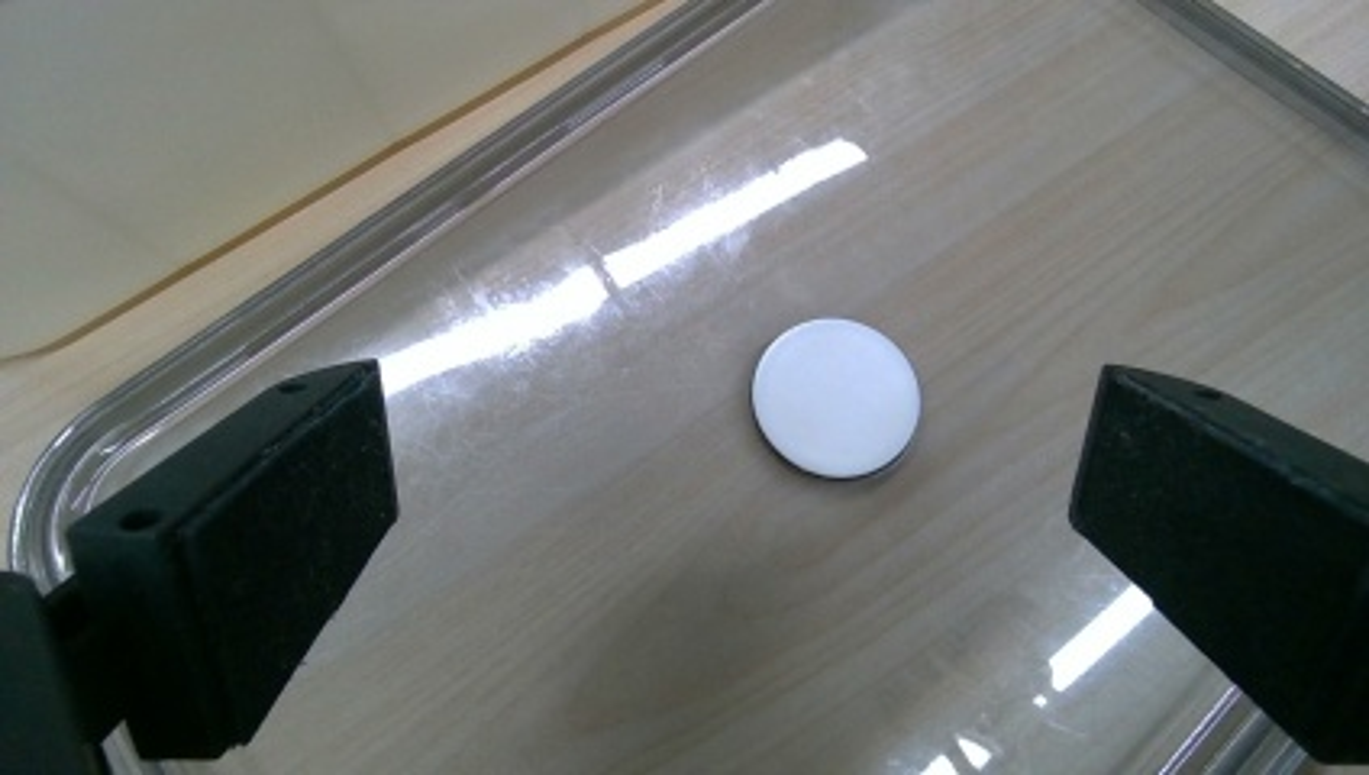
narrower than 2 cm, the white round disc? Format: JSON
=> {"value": false}
